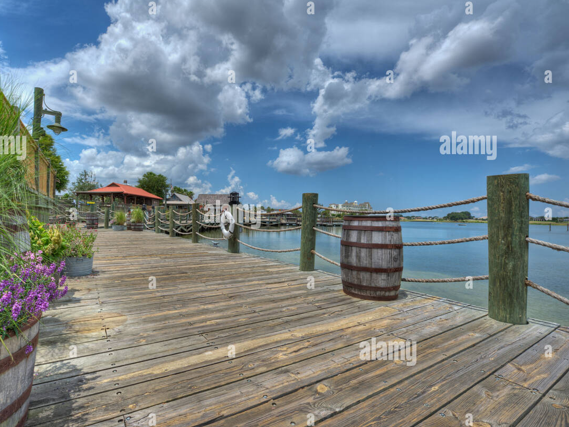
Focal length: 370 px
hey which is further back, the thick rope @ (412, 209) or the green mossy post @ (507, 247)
the thick rope
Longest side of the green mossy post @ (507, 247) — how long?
approximately 1.27 m
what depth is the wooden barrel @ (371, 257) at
approximately 3.65 m
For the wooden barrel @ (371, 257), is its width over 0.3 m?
yes
